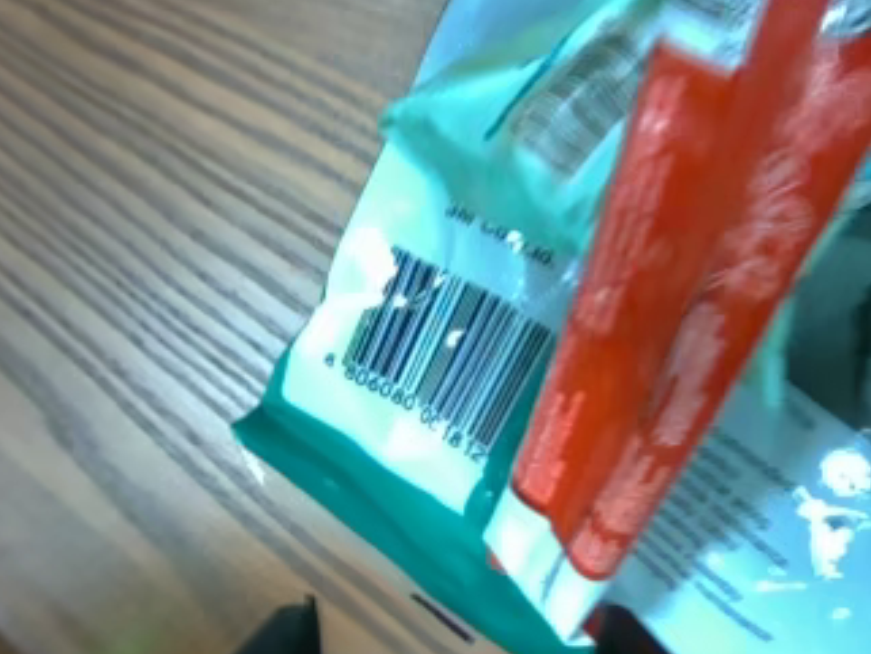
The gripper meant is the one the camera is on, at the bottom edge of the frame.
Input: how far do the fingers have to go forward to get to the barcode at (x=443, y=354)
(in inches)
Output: Approx. 3.4 in
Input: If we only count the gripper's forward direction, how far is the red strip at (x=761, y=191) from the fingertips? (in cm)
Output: Approx. 2.8 cm
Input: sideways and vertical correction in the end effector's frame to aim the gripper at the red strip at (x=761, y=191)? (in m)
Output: 0.036 m right, 0.043 m up
